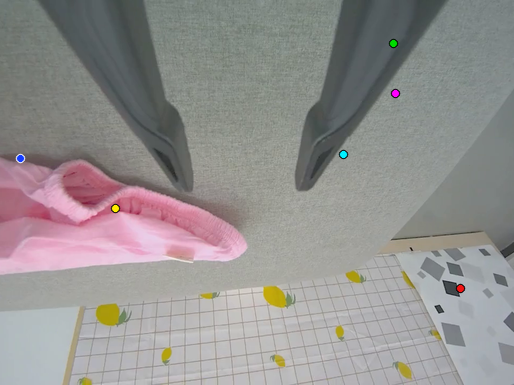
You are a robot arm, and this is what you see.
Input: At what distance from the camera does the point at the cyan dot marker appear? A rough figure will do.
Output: Approx. 10 inches
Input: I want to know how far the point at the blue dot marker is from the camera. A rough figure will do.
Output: Approx. 8 inches
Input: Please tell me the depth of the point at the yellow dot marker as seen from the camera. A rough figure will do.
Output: Approx. 9 inches
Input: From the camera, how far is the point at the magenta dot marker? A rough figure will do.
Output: Approx. 9 inches
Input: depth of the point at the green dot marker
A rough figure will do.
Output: Approx. 2 inches
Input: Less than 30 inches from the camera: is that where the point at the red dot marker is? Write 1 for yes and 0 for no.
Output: 0
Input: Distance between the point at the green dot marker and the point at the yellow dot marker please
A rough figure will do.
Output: Approx. 9 inches
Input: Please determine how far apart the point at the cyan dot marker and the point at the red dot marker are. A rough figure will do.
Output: Approx. 47 inches
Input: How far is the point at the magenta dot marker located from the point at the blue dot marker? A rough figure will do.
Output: Approx. 13 inches
